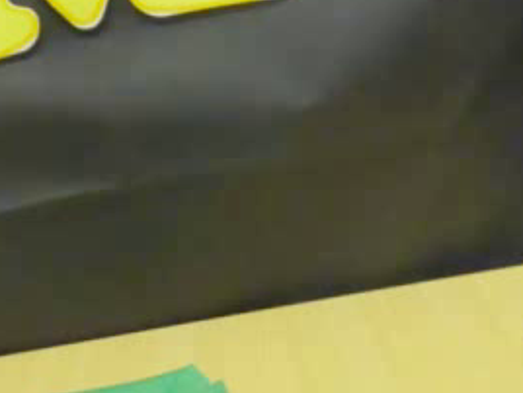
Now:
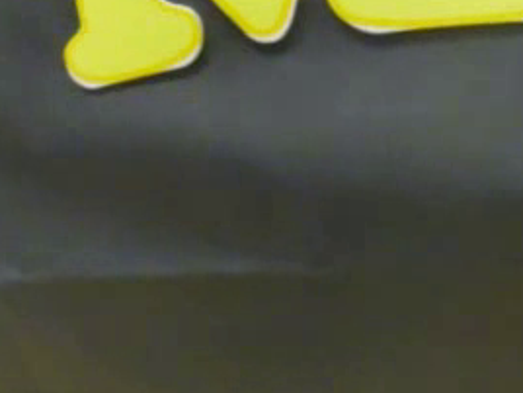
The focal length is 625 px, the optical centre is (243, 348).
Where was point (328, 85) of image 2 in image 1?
[128, 54]
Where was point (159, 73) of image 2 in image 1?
[5, 57]
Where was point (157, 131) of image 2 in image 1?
[1, 100]
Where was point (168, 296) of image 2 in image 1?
[11, 229]
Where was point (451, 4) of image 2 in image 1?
out of view
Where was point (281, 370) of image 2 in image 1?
[106, 276]
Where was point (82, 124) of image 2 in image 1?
out of view
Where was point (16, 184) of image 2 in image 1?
out of view
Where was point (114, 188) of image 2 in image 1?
out of view
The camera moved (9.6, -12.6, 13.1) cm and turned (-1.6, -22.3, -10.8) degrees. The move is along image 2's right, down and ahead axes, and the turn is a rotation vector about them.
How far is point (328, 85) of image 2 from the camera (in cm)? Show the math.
In image 1: (128, 54)
Lens distortion: too large to triangulate
Depth ≈ 35.8 cm
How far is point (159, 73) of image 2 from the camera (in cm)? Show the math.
In image 1: (5, 57)
Lens distortion: too large to triangulate
Depth ≈ 39.7 cm
